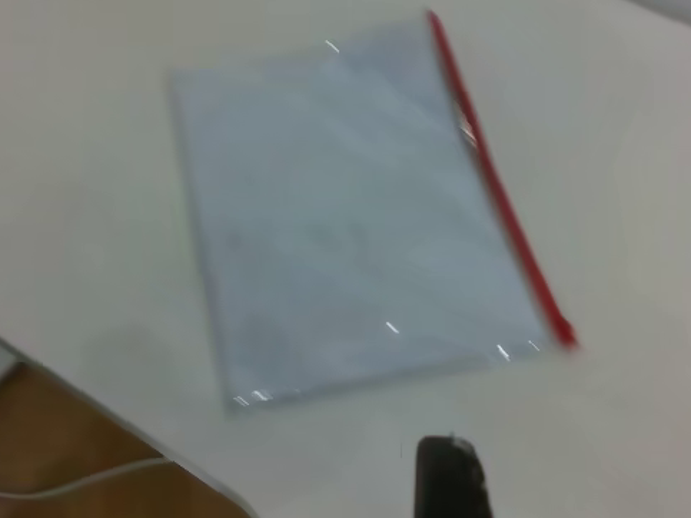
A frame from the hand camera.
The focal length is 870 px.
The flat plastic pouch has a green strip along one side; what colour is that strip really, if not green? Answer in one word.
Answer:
Red
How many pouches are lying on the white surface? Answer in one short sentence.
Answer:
There is one pouch on the white surface.
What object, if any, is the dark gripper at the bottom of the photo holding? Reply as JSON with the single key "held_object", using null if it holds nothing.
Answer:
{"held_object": null}
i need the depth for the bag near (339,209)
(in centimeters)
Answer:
64 cm
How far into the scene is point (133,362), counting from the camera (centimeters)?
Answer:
56 cm
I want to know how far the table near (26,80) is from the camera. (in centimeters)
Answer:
69 cm
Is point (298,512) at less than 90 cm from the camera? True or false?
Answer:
true
